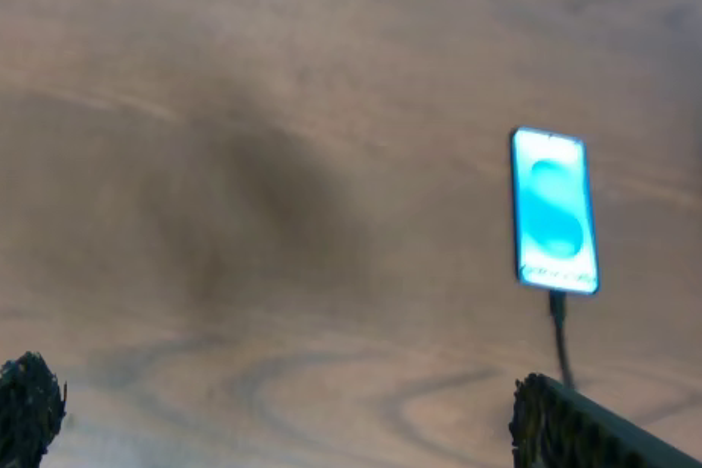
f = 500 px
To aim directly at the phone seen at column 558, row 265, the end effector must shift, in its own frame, down.
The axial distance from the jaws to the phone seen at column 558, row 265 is 30.5 centimetres.
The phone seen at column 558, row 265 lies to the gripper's right.
